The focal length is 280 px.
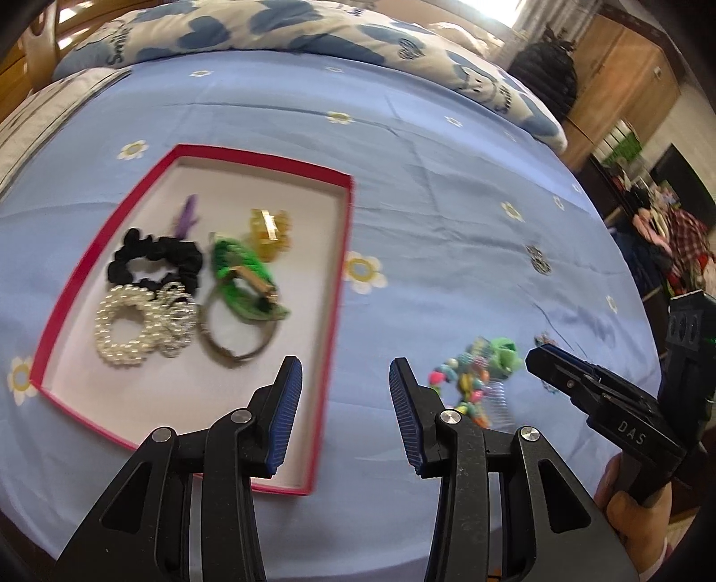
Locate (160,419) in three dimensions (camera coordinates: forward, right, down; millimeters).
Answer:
(137, -121, 81)

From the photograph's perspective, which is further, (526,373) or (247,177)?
(247,177)

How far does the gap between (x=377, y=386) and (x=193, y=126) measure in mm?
399

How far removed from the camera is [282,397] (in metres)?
0.089

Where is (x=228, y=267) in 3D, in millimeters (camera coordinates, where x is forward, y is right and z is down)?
(198, -90, -21)

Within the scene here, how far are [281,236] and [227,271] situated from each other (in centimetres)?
5.7

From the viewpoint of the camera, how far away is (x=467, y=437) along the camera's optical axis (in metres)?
0.066

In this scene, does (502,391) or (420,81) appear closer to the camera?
(502,391)

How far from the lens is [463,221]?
1.090ft

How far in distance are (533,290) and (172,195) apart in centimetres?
45.0

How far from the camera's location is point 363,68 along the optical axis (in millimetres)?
573

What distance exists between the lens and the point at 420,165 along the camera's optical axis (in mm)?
368

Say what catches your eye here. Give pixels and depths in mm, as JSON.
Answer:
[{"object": "red tray", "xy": [340, 251], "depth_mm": 231}]

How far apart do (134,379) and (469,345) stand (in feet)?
0.911

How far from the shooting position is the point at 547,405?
8.77 inches

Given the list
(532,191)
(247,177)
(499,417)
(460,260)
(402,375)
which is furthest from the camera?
(532,191)

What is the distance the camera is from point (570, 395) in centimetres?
12.1

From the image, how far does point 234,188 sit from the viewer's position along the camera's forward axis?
0.845 ft
